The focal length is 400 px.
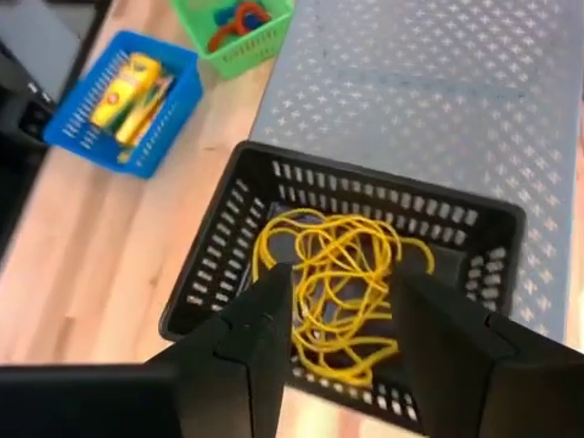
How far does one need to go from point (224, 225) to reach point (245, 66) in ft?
1.005

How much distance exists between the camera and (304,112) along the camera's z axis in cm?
29.4

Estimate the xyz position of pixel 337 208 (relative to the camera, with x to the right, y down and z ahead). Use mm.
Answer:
(29, -6, 246)

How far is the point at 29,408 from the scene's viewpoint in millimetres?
35

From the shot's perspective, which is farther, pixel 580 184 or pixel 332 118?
pixel 580 184

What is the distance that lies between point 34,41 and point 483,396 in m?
0.707

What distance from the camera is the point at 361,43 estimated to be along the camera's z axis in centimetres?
30.5

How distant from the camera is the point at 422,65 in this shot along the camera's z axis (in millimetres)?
287

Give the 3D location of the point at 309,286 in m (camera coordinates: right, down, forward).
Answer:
(0.011, 0.040, 0.238)

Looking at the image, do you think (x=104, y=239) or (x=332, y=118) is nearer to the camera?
(x=332, y=118)

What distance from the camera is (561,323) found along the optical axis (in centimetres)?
20.8

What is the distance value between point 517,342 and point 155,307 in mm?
403

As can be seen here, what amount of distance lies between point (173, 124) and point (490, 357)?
438 millimetres

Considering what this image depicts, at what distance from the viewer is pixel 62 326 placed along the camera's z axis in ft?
1.414

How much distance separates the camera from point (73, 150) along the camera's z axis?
41.7cm

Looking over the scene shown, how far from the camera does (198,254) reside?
8.56 inches

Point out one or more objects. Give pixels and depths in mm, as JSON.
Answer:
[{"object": "black bin", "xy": [344, 298], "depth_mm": 235}]

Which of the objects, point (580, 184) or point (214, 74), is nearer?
point (580, 184)
